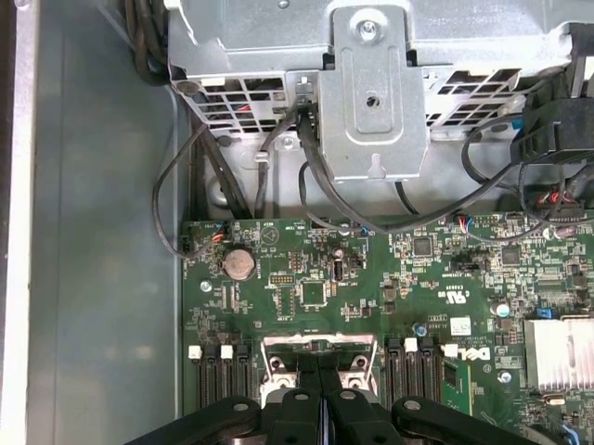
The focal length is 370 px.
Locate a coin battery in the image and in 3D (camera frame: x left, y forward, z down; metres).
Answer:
[239, 263], at (0.036, 0.243, 0.024)

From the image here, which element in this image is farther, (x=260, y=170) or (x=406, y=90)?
(x=260, y=170)

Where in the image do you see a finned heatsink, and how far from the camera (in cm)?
[559,349], 22.8 cm

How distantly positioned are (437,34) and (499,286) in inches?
6.40

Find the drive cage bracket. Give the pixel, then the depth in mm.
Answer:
[371,93], 171 mm

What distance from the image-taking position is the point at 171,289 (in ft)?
0.780

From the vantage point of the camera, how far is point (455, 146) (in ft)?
0.867

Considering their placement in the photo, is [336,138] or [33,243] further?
[336,138]

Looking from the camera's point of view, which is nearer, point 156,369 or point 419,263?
point 156,369

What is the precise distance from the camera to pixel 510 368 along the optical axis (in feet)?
0.778

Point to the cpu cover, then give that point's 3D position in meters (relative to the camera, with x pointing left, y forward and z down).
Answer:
[320, 339], at (-0.017, 0.243, 0.075)

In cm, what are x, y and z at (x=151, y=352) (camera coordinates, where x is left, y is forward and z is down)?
(8.0, 20.5, 7.1)

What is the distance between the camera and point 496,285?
0.242 meters

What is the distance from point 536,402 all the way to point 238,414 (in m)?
0.226

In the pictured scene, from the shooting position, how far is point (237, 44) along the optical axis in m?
0.175

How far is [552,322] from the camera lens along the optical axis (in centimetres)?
23.1

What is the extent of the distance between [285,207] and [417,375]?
143 millimetres

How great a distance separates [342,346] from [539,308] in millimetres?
130

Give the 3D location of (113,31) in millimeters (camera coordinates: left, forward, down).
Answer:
(86, 173, -93)

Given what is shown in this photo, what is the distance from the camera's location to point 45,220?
0.401ft

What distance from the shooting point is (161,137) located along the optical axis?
22.9cm
